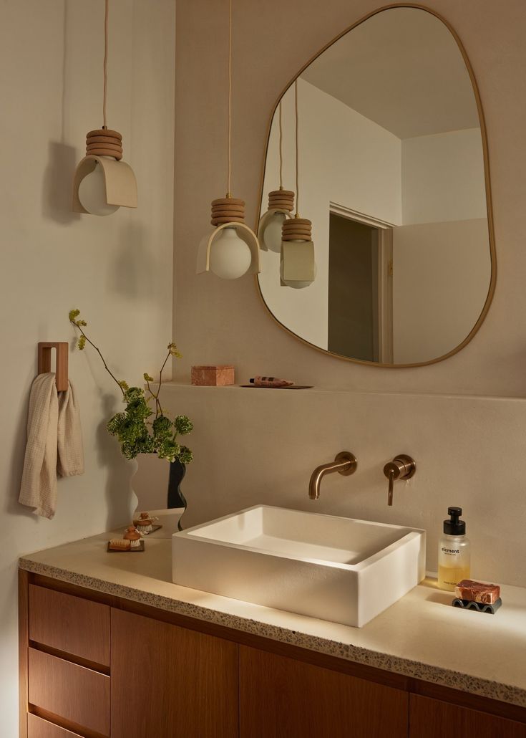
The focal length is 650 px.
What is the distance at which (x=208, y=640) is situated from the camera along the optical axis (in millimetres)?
1408

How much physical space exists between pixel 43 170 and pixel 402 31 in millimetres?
1048

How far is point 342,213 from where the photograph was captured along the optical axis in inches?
72.8

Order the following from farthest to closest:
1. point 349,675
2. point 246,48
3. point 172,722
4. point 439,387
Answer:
point 246,48
point 439,387
point 172,722
point 349,675

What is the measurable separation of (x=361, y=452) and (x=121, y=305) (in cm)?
88

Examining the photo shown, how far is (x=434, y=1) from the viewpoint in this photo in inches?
68.1

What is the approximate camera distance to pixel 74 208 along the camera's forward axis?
1.80 m

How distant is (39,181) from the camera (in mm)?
1783

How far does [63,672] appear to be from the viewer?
65.6 inches

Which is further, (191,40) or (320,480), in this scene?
(191,40)

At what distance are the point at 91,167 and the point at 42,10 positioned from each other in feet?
1.46

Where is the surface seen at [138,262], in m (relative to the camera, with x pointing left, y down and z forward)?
(0.40, -0.34, 2.12)

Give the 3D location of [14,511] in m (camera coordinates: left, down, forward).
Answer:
(0.66, 0.38, 1.74)

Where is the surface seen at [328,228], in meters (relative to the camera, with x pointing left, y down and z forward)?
(-0.19, -0.40, 1.88)

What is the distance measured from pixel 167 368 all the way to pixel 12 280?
66cm

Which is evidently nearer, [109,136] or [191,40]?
[109,136]

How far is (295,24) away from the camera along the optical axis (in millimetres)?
1985

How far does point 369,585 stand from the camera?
4.32 ft

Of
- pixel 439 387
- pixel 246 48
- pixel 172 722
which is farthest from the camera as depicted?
pixel 246 48

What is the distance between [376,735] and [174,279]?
1.52 meters

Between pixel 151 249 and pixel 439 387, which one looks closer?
pixel 439 387

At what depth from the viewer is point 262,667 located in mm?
1332

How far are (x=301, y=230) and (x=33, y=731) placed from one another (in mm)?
1541
